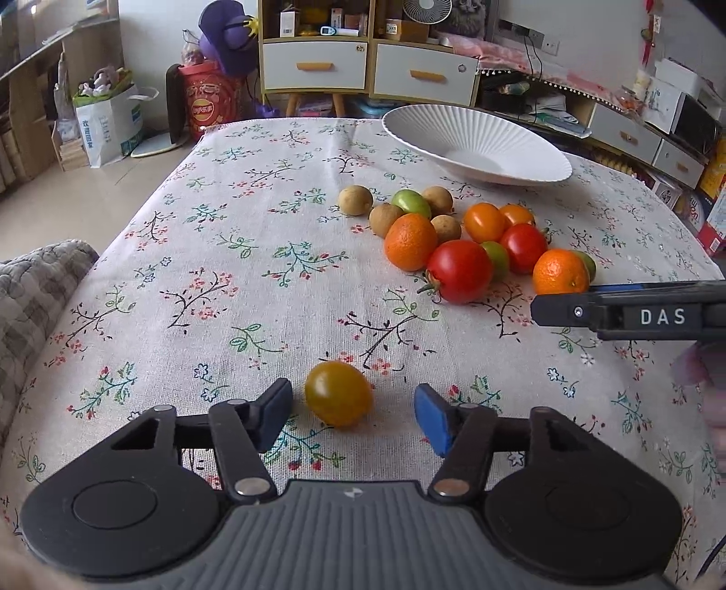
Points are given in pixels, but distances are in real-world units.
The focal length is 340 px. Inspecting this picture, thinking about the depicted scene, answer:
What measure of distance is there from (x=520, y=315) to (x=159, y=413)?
7.97 inches

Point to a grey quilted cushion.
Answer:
(41, 291)

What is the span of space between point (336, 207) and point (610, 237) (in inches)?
11.14

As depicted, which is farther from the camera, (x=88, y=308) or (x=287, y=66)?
(x=287, y=66)

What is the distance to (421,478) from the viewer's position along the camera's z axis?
5.24 inches

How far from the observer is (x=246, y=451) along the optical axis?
74 mm

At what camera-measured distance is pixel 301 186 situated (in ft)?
0.939

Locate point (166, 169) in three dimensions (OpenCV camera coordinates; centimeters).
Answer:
(-67.0, -50.7, 100.9)

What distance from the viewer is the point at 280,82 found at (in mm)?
963

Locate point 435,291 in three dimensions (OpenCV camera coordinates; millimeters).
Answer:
(48, -11, 192)

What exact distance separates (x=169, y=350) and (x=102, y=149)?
1.468m

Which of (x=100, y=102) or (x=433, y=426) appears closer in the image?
(x=433, y=426)

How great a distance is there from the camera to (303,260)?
0.222 meters

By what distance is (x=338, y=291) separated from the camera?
205 millimetres

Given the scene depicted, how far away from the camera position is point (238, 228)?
0.246 m

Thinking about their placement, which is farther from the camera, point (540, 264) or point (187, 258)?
point (187, 258)

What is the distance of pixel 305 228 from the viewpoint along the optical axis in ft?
0.809

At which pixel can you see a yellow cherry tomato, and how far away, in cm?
(338, 393), 13.8 cm

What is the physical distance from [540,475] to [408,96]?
1243 mm
